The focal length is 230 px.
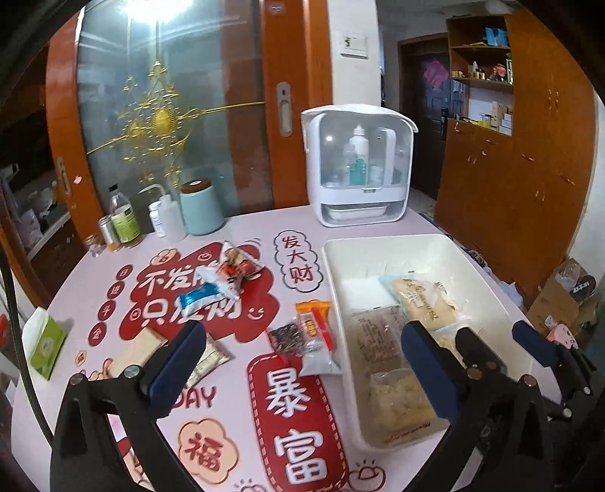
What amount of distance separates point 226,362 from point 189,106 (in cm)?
63.7

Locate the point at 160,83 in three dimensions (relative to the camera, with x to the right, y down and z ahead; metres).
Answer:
(-0.392, -0.484, 0.426)

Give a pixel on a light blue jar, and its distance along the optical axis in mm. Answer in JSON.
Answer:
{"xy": [200, 207], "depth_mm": 549}

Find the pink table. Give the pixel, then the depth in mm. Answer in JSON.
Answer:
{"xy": [242, 234], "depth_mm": 585}

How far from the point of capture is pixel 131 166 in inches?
21.18

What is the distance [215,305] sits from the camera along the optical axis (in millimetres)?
388

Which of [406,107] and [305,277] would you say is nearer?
[305,277]

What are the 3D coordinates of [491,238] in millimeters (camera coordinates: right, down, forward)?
(1513, -138, 1388)

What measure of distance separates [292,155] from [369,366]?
58.6 cm

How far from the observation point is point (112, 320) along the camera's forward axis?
34.7 centimetres

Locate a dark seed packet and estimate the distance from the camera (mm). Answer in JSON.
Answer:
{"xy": [289, 337], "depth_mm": 306}

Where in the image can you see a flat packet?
(206, 360)

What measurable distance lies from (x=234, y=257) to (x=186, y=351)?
0.349 meters

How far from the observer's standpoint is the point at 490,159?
1213 mm

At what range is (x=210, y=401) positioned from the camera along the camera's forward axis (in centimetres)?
24.6

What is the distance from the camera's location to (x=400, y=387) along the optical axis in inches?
7.77

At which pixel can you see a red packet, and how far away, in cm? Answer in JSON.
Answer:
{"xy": [236, 265], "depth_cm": 41.4}

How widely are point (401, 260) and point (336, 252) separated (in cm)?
12.8

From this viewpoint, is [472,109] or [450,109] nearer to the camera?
[472,109]

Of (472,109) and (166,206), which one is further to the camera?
(472,109)

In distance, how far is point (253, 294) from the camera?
0.410 m

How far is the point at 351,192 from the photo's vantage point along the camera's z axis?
20.26 inches

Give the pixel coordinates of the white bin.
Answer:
(342, 326)
